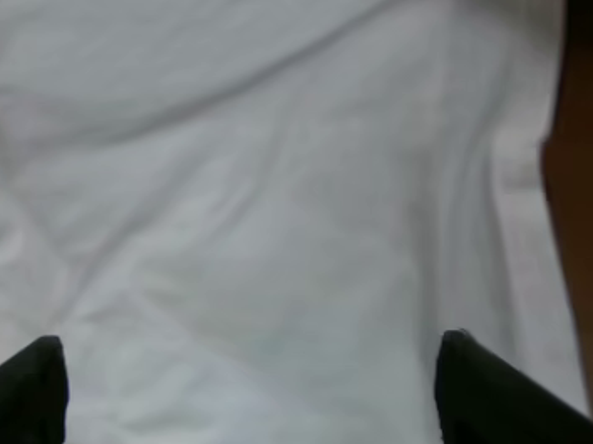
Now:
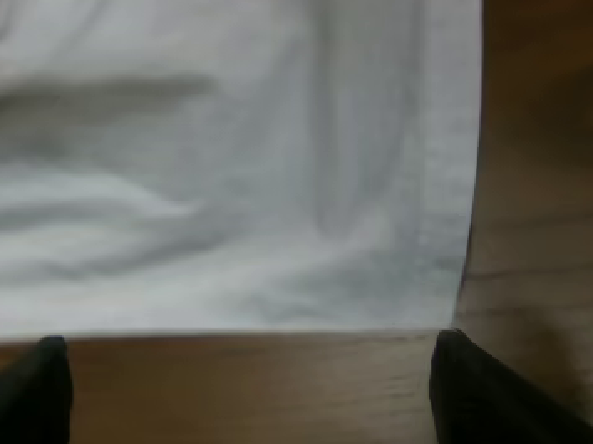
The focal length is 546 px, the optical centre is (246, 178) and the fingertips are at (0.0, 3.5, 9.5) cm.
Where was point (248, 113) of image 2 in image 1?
[358, 335]
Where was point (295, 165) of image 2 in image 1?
[400, 389]
